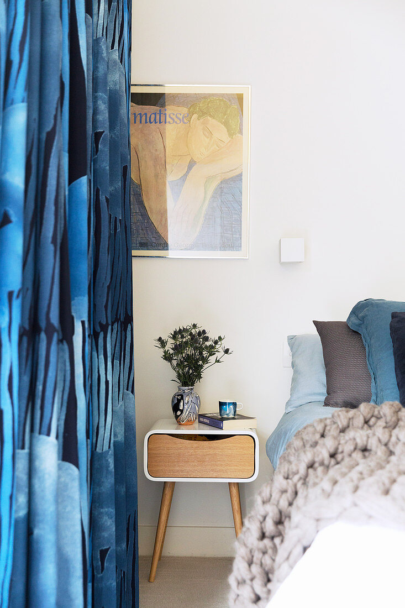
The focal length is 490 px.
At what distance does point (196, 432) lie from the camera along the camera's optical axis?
213 centimetres

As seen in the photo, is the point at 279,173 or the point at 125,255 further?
the point at 279,173

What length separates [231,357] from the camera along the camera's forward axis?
2537 millimetres

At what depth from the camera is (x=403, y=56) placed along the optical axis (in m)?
2.56

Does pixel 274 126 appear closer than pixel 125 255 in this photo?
No

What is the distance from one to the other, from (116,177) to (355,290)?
152cm

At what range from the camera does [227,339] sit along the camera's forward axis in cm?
255

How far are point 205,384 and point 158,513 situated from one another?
700 millimetres

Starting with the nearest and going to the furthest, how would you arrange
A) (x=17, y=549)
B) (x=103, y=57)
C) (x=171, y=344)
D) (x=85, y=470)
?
1. (x=17, y=549)
2. (x=85, y=470)
3. (x=103, y=57)
4. (x=171, y=344)

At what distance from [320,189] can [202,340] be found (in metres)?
1.01

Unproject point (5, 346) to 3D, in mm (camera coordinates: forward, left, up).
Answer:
(811, 324, -69)

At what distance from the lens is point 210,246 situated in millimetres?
2570

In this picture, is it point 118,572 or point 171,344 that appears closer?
point 118,572

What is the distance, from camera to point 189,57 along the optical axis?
258 cm

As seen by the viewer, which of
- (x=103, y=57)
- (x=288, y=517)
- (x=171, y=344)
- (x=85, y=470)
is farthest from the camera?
(x=171, y=344)

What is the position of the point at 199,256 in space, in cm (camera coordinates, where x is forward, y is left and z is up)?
(256, 1, 25)

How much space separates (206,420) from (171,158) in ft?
4.40

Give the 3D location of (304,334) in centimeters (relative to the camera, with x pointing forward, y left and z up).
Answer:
(246, -51, -15)

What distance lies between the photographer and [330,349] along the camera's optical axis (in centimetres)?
211

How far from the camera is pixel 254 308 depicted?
2.56 meters

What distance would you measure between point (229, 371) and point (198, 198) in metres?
0.91

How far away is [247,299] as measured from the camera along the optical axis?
2.56m

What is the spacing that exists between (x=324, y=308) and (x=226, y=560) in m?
1.34
